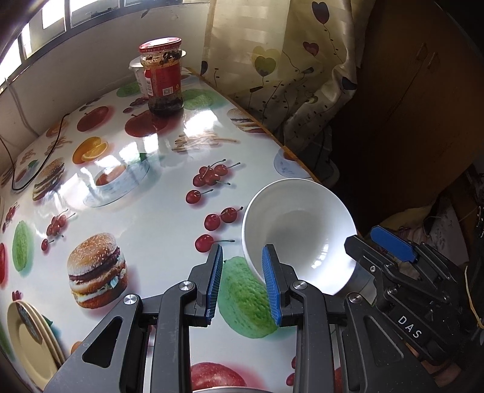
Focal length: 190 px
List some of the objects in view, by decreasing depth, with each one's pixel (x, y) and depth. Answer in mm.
- white cup: [135, 65], 230 mm
- glass jar: [160, 58], 183 mm

